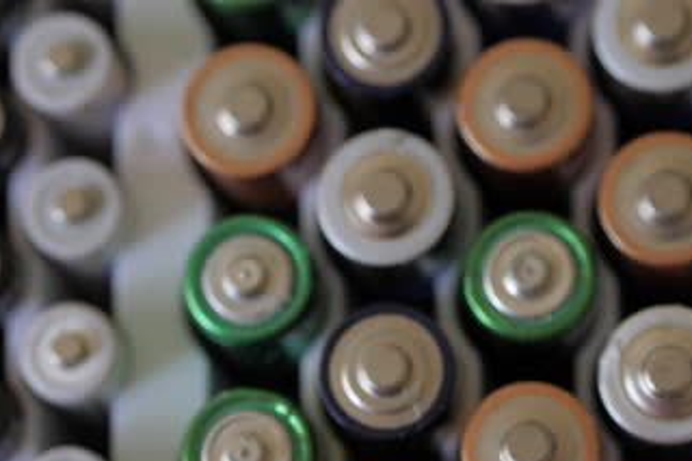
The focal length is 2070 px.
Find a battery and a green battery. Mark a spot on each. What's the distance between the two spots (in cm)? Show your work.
Battery: at (526, 124), depth ≈ 22.0 cm
Green battery: at (254, 293), depth ≈ 22.1 cm
Offset across the image ≈ 3.4 cm
Depth offset = 22.1 - 22.0 = 0.1 cm
Total distance = sqrt(offset across the image^2 + depth offset^2) = sqrt(3.4^2 + 0.1^2) = 3.4 cm
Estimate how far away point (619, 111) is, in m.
0.227
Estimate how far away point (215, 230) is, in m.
0.226
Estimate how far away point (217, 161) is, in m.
0.224
